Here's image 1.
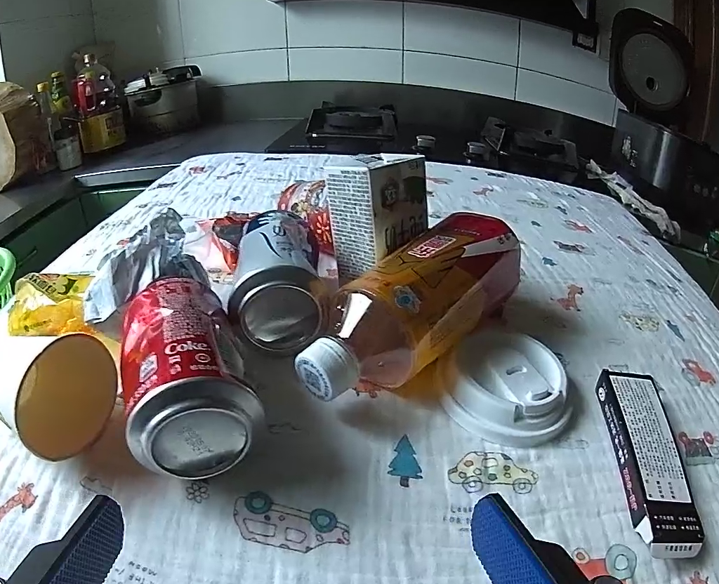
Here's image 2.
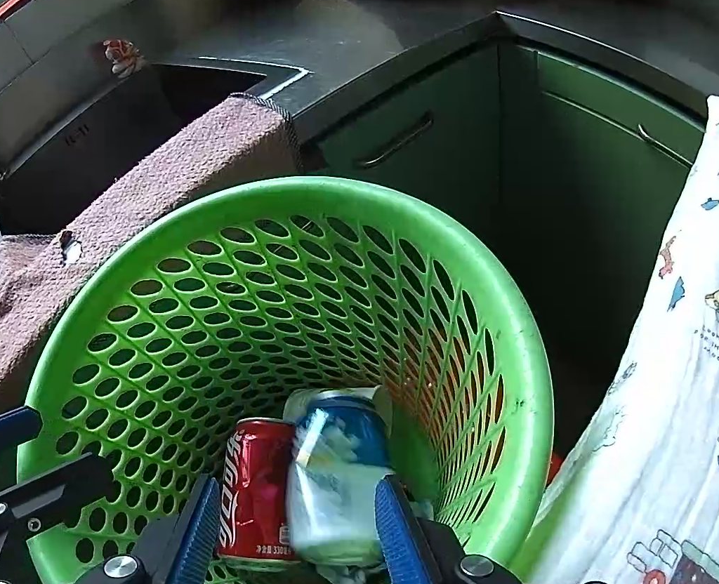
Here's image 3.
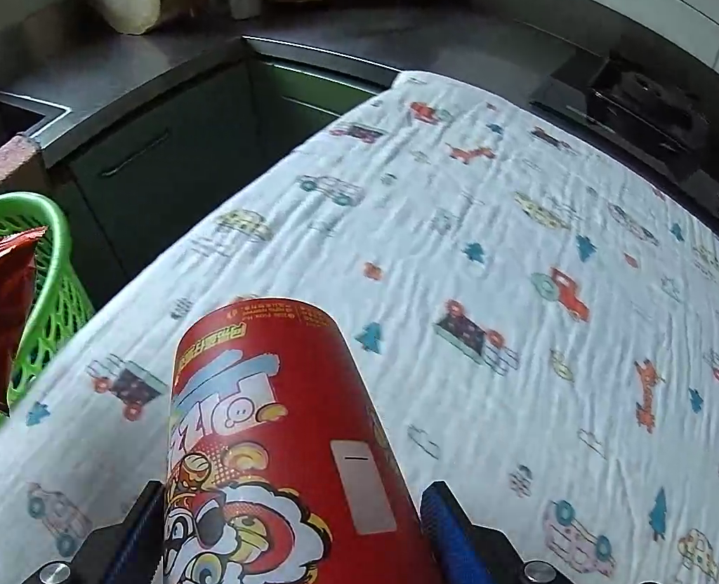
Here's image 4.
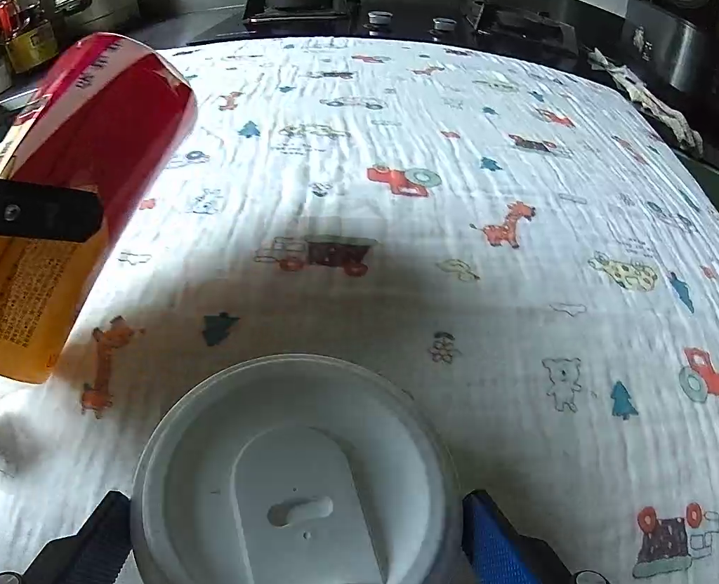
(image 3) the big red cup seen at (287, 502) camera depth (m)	0.074
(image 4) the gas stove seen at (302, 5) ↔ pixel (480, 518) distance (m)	0.876
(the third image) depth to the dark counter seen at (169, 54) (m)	0.568
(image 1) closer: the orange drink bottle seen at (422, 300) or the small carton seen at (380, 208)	orange drink bottle
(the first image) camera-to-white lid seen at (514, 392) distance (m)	0.231
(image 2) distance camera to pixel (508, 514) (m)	0.127
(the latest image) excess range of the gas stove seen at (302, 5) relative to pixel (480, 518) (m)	0.607
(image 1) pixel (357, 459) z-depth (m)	0.208
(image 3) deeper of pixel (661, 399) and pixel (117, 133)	pixel (117, 133)
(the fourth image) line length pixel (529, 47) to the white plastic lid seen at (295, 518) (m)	0.854
